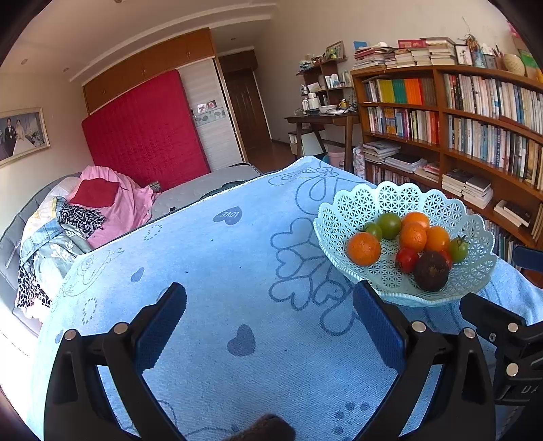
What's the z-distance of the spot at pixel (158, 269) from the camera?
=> 31.9 cm
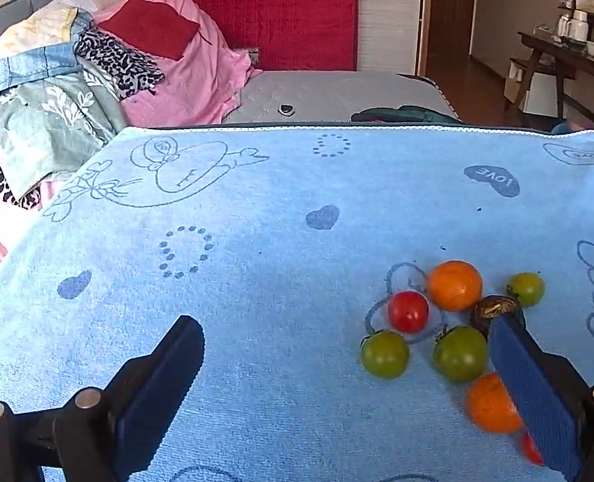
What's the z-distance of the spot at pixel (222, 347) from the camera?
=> 24.5 cm
